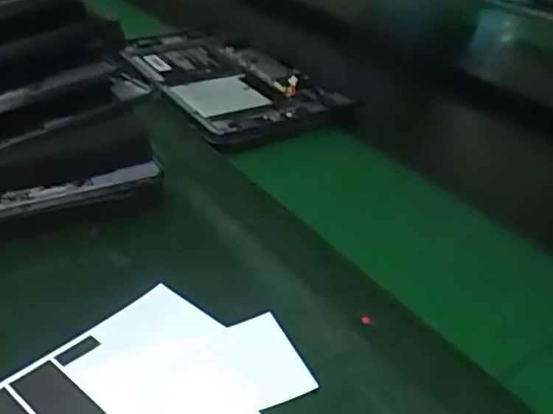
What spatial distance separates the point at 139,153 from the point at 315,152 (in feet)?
0.60

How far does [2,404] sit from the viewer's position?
0.27 m

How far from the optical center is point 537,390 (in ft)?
1.06

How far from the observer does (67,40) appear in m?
0.39

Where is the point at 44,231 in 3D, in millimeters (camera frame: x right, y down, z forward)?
(-152, 16, 368)

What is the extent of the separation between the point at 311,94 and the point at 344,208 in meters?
0.12

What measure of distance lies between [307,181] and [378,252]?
0.328 ft

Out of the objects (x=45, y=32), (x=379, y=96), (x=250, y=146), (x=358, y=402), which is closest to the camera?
(x=358, y=402)

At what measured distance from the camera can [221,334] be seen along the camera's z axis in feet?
1.06

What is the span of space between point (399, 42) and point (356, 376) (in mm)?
902

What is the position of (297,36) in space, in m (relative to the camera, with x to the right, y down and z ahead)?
(0.026, -0.241, 0.879)

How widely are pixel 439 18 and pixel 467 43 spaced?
8.1cm

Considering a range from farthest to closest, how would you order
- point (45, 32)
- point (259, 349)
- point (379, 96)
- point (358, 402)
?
point (379, 96) → point (45, 32) → point (259, 349) → point (358, 402)

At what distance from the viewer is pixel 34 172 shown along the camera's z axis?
380 mm

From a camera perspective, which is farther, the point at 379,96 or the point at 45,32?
the point at 379,96

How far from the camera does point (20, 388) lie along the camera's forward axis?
0.907 ft

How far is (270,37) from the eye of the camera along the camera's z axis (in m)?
0.88

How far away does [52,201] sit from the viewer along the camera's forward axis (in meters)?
0.38

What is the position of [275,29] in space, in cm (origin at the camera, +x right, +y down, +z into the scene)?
(-0.5, -25.0, 86.9)

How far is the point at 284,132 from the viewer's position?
0.54 meters

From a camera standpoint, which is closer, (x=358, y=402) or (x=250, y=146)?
(x=358, y=402)

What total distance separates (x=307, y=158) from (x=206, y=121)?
0.10 metres

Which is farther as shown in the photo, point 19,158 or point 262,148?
point 262,148
